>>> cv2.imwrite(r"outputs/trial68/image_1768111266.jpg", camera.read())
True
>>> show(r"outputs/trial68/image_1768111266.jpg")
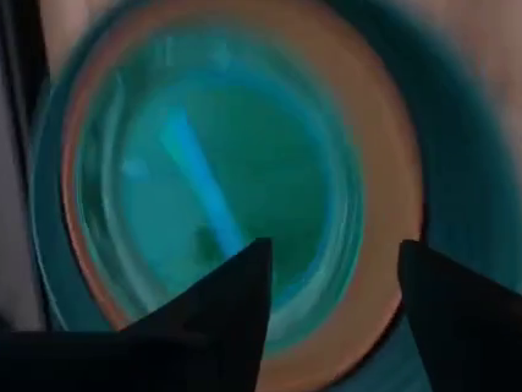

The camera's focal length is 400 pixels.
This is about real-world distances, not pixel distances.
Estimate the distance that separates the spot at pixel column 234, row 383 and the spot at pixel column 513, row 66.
approximately 6.2 inches
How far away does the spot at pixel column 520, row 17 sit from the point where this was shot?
approximately 5.7 inches
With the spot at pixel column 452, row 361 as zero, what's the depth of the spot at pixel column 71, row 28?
approximately 6.0 inches
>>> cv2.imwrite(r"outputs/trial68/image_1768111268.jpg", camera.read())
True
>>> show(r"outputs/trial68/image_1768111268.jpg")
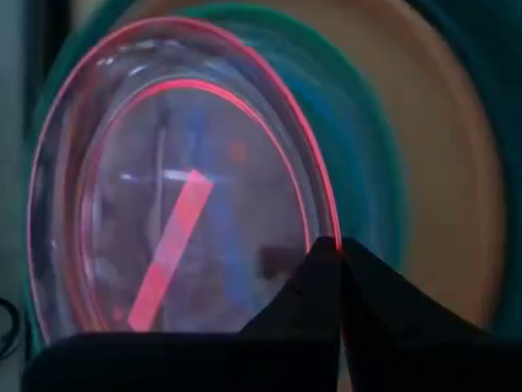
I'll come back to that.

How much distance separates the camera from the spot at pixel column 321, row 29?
approximately 5.6 inches
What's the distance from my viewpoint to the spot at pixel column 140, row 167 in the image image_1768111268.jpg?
approximately 5.9 inches
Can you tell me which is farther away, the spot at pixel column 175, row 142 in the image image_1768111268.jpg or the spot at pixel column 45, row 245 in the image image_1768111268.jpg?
the spot at pixel column 45, row 245 in the image image_1768111268.jpg
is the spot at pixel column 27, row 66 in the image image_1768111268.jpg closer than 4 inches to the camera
no
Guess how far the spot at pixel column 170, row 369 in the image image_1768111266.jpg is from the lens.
approximately 1.7 inches
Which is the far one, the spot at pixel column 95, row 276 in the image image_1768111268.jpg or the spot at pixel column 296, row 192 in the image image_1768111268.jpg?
the spot at pixel column 95, row 276 in the image image_1768111268.jpg
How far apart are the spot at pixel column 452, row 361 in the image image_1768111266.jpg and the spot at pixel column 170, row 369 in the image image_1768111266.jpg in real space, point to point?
approximately 2.3 inches
